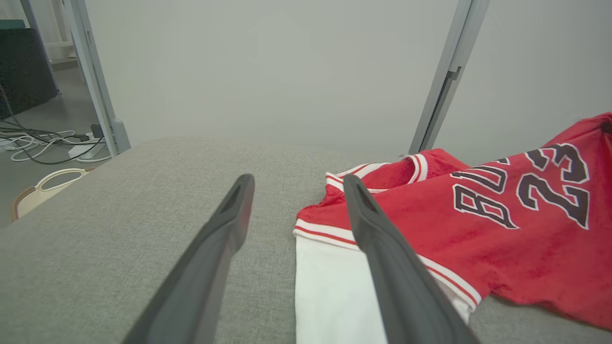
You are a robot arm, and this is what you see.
Query: What depth does the camera see the garment at column 478, row 215 at in cm? Round it. Format: JSON
Result: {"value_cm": 22}
Query: What depth does the camera see point column 120, row 27 at in cm? Round it. Format: JSON
Result: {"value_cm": 62}
Query: What depth does the camera see point column 505, row 90 at in cm? Round it. Format: JSON
Result: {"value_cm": 59}
Query: What depth does the camera see point column 227, row 209 at in cm? Round it. Format: JSON
Result: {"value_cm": 8}
Query: What depth does the camera see point column 55, row 209 at in cm? Round it. Format: JSON
Result: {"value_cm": 26}
Query: What depth does the camera see point column 224, row 269 at in cm? Round it. Format: JSON
Result: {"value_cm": 7}
Query: Range to point column 107, row 235 in cm? Round it. Format: JSON
Result: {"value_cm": 22}
